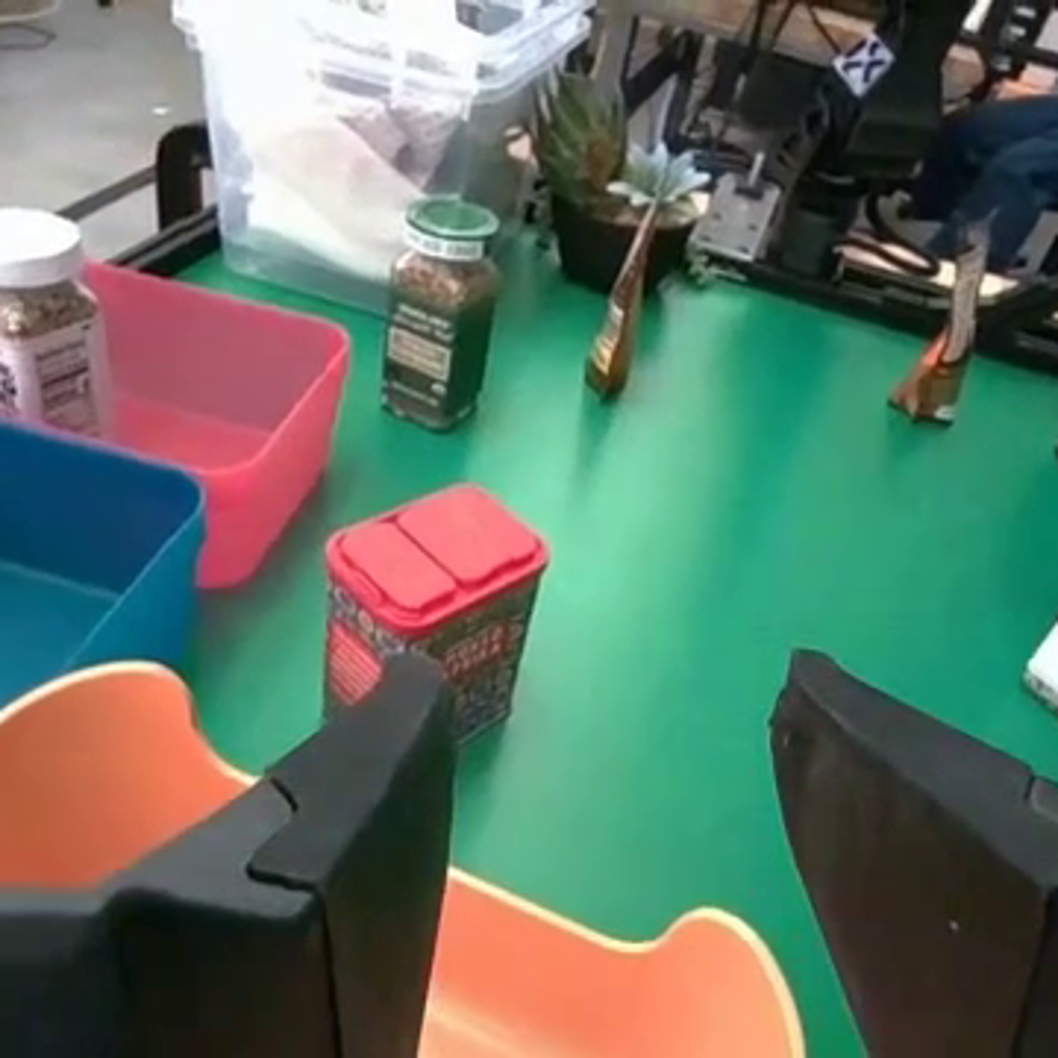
Question: Sanity check: how long is the dark green jar really? Tell me briefly.
Answer: About 11.9 centimeters.

Question: What's the grasp width for the dark green jar? Tell me briefly.
Answer: 5.3 centimeters wide.

Question: Is the red lid nearer to the camera than the magenta tray, or the other way round? Tell me briefly.
Answer: Closer: the red lid

Question: Camera-to-dark green jar range? Tell me briefly.
Answer: Maybe 47.6 centimeters.

